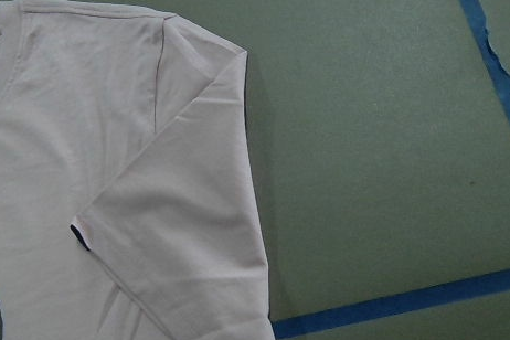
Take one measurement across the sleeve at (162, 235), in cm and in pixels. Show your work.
Physical size ≈ 11.2 cm
Endpoints: (85, 244), (259, 224)
Size in pixels = √((259 − 85)² + (244 − 224)²) = 175 px
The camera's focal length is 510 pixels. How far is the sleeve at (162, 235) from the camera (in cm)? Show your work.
Depth = focal length × physical size ÷ size in pixels = 510 × 11.2 ÷ 175 = 32.6 cm
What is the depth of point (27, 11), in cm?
39.7
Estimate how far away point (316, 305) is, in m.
0.280
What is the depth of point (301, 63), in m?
0.324
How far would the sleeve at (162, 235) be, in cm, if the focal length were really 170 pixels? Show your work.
Depth = focal length × physical size ÷ size in pixels = 170 × 11.2 ÷ 175 = 10.9 cm
